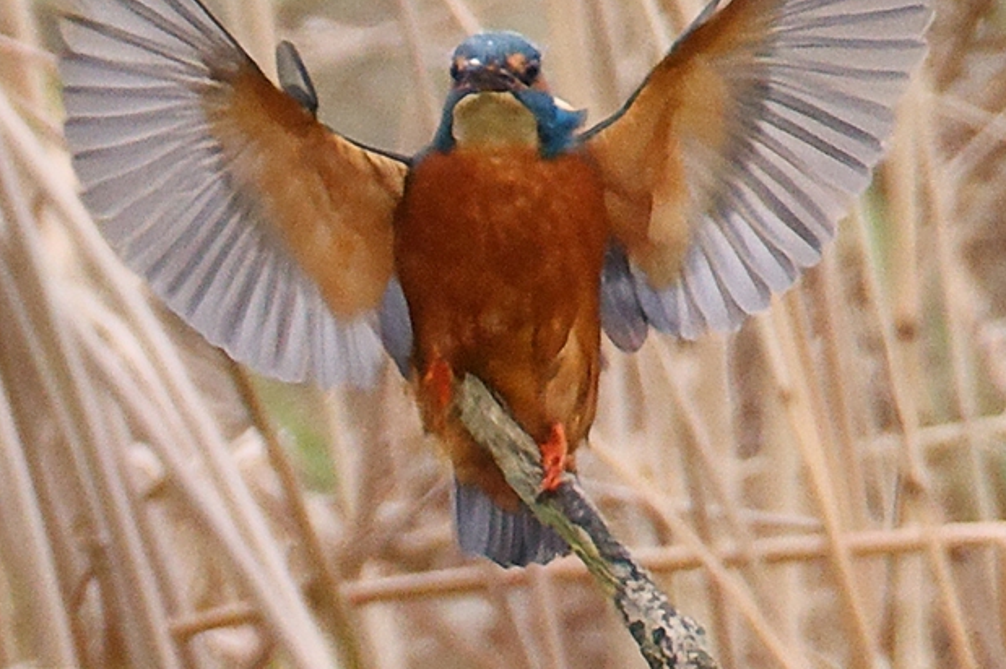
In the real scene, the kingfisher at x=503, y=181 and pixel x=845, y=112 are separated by 0.076 m, point to point.
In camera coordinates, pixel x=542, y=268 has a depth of 0.562 m.
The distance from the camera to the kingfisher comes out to 0.557 m.
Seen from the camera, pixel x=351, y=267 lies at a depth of 0.586 m.
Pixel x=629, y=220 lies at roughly 0.583 m from the camera.
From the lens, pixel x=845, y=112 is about 0.563 m away.
